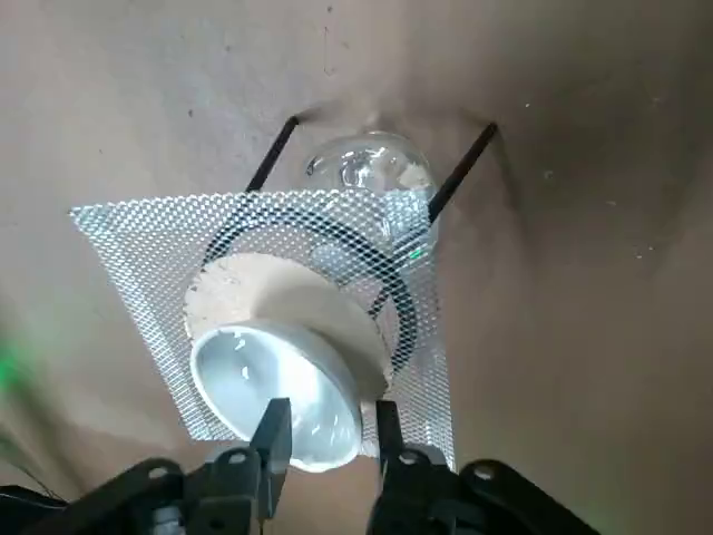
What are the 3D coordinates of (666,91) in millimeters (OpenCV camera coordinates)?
(136, -78, 188)

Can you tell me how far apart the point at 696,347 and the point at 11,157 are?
49.1cm

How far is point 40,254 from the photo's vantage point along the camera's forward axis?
1.272 ft

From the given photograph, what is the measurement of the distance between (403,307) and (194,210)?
0.074 meters

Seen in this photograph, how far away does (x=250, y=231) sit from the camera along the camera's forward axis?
0.455 ft

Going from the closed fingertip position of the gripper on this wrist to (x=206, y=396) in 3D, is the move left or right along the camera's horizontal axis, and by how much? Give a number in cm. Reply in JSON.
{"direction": "left", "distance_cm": 4.7}

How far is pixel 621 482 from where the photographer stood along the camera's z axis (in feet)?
1.106

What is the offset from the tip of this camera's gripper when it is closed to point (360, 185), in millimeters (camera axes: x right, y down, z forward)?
(10, -95, 51)

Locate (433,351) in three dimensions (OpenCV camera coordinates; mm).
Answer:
(25, 27, 140)

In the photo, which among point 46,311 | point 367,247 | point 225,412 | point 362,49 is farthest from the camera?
point 46,311

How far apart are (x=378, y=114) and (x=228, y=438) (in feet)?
0.592

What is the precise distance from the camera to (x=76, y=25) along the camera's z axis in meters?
0.252

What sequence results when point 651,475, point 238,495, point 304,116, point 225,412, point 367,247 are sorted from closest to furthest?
point 238,495
point 367,247
point 225,412
point 304,116
point 651,475

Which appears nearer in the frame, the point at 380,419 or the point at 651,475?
the point at 380,419

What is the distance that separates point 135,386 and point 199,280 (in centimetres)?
39.0

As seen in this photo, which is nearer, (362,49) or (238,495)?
(238,495)

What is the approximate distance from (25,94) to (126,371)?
0.287 meters

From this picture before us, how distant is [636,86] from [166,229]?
0.206 meters

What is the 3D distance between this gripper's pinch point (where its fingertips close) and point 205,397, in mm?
49

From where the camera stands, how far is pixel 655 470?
0.320 meters

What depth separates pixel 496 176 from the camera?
0.757 ft

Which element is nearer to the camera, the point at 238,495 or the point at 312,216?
the point at 238,495

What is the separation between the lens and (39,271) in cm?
40.3

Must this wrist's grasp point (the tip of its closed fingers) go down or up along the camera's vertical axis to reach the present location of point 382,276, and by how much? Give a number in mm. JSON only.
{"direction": "up", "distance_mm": 52}

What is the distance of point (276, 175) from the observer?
26.9 centimetres

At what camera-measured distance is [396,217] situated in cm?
11.8

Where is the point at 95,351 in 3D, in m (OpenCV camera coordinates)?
(-0.280, 0.088, 0.456)
